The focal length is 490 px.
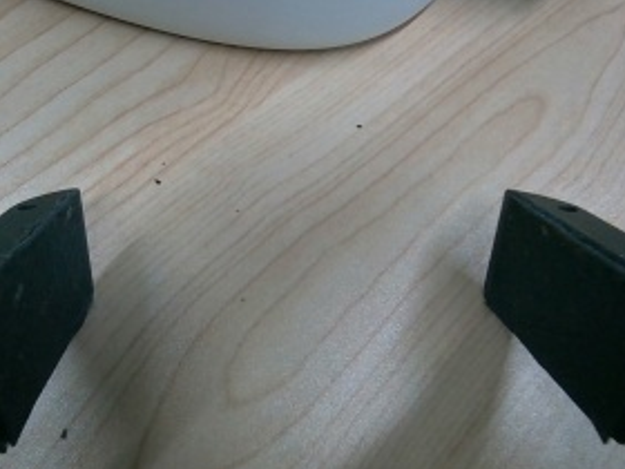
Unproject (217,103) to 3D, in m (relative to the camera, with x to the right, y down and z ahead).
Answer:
(-0.024, -0.033, 0.119)

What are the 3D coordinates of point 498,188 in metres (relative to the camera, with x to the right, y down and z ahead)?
(0.043, -0.011, 0.118)

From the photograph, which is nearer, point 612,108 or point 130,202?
point 130,202

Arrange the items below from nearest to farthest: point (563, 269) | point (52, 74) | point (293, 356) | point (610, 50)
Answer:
point (563, 269)
point (293, 356)
point (52, 74)
point (610, 50)

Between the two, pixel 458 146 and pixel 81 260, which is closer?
pixel 81 260

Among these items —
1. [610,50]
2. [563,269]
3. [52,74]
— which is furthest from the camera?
[610,50]

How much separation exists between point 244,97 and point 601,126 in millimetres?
89

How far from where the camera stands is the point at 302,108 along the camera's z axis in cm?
12.1

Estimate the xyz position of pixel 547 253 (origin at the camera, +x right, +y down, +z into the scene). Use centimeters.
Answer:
(3.5, 0.3, 7.8)

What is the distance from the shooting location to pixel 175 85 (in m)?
0.12

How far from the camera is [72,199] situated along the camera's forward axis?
0.273 feet

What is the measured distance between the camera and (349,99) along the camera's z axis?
12.4 centimetres

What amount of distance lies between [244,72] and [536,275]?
0.274 ft

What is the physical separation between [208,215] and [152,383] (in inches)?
1.47

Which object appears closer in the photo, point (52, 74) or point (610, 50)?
point (52, 74)

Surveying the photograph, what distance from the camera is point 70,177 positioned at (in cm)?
10.6

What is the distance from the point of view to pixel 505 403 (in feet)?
0.32

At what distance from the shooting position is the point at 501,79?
132mm

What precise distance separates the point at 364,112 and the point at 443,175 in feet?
0.08

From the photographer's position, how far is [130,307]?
0.10m

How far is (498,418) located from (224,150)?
80mm

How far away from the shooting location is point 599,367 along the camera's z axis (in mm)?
69
